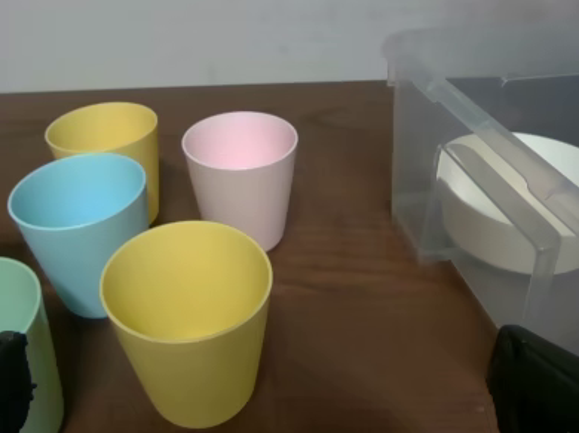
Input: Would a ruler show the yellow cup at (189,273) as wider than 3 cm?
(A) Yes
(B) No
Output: A
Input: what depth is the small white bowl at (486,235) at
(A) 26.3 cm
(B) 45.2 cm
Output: A
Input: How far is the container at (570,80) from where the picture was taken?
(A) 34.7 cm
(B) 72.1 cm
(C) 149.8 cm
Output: A
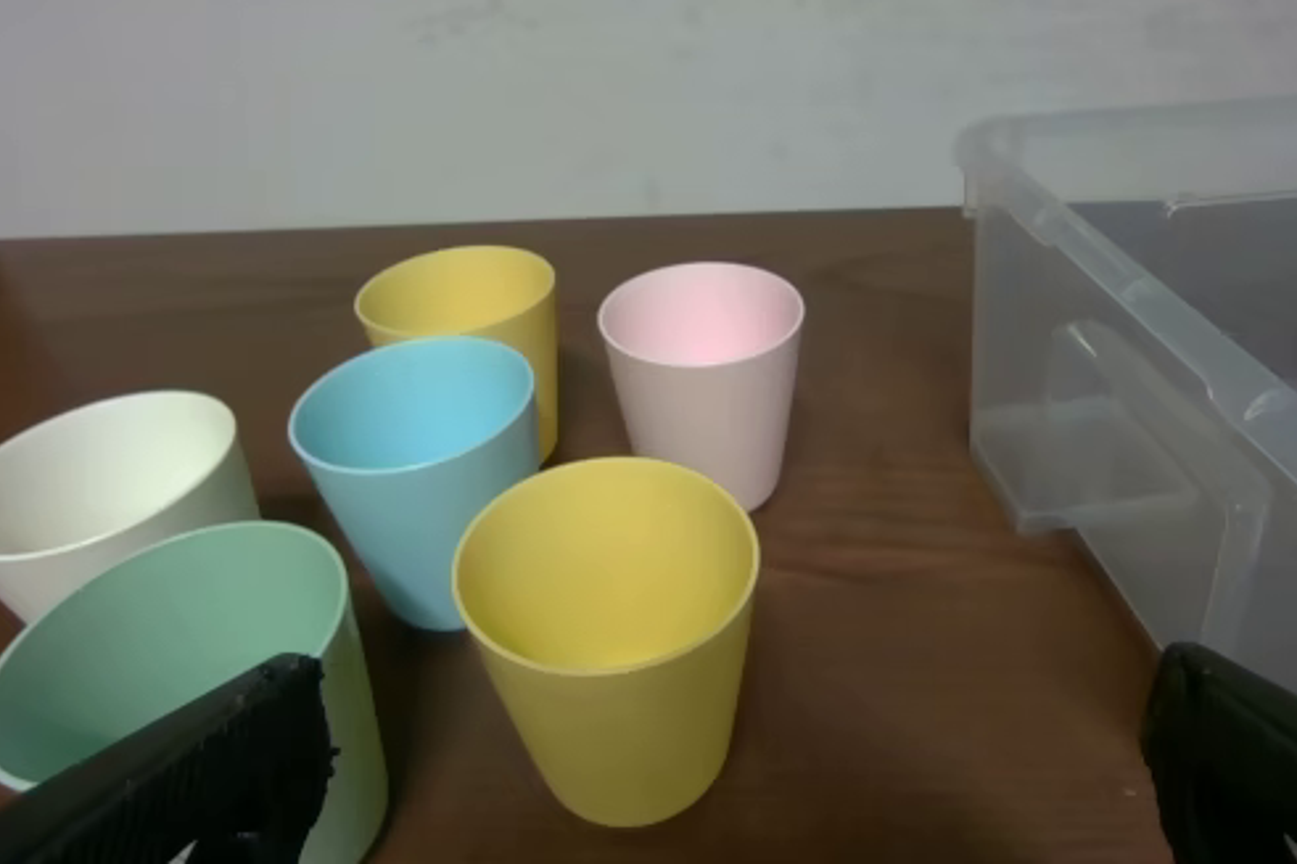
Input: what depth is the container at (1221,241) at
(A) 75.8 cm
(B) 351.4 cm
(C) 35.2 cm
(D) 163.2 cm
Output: C
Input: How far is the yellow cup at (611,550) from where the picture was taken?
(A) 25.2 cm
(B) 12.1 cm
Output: A
